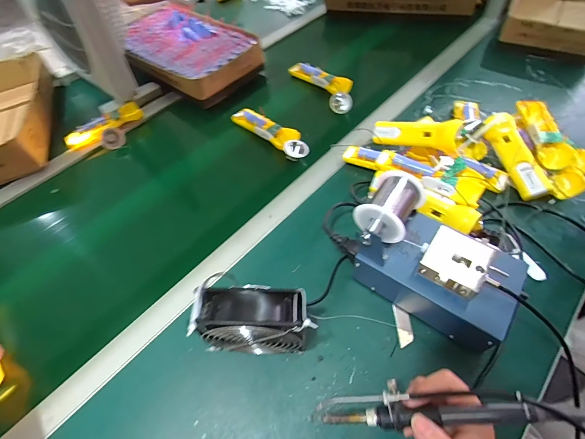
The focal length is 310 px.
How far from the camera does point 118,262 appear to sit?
1107 mm

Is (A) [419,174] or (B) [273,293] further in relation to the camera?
(A) [419,174]

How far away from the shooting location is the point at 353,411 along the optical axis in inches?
11.47

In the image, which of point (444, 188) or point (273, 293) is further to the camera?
point (444, 188)

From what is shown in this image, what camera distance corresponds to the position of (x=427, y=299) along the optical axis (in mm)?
375

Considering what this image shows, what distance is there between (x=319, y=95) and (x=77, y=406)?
716 millimetres

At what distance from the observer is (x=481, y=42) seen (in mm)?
785

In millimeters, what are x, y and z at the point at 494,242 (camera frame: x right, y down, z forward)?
(275, 31, 430)

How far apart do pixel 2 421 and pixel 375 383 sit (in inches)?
18.93

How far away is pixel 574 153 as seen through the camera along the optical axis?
49.6cm

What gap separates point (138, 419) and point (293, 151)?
0.475 m

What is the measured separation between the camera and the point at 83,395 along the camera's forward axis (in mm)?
403

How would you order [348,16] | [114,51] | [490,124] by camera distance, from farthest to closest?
[348,16] > [114,51] > [490,124]

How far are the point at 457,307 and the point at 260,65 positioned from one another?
0.674 m

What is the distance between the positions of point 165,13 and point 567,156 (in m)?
1.017

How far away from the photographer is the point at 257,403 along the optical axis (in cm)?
38.3

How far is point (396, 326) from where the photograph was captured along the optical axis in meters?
0.421

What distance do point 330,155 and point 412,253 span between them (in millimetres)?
263

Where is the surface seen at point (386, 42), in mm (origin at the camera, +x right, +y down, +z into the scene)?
(320, -605, 1054)

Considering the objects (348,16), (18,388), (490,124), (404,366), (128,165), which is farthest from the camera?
(348,16)

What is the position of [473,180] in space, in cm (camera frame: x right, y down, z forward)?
(28.3, -6.1, 49.2)

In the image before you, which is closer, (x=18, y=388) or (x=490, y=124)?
(x=18, y=388)

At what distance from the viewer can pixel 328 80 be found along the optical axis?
722 mm
